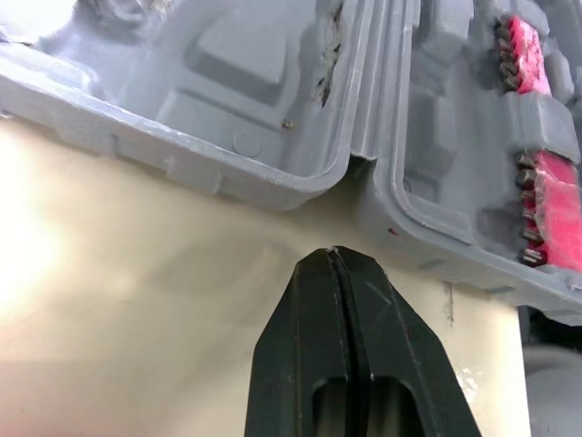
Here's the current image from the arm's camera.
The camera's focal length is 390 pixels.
> Which of the two, the spot at column 382, row 110 or the spot at column 335, row 291, is further from the camera?
the spot at column 382, row 110
> Can you estimate how far the spot at column 121, row 57 is from the spot at column 401, row 223?
8.4 cm
> How far off is the spot at column 124, row 135 from whoever took this picture?
8.3 cm
